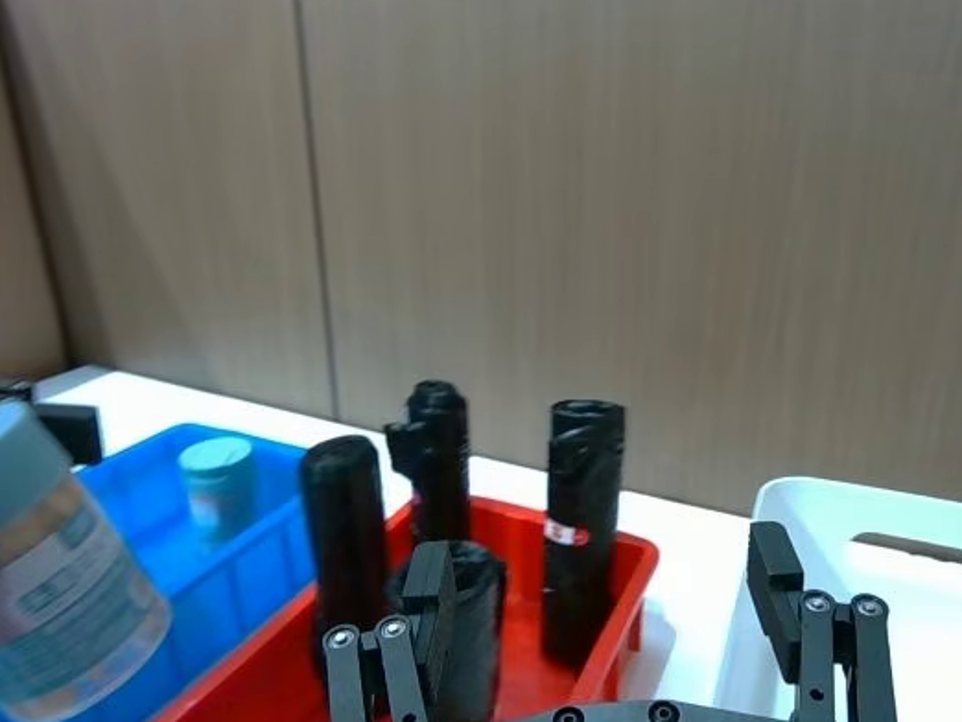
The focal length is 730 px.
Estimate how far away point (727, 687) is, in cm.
33.9
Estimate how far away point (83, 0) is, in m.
0.710
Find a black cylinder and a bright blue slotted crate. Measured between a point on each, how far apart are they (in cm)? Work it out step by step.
Black cylinder: at (585, 450), depth ≈ 41.4 cm
Bright blue slotted crate: at (225, 588), depth ≈ 44.3 cm
Gap across the image ≈ 23.9 cm
Depth gap = 44.3 − 41.4 = 2.9 cm
Straight-line distance = √(gap across the image² + depth gap²) = √(23.9² + 2.9²) = 24.1 cm
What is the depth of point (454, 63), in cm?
59.4
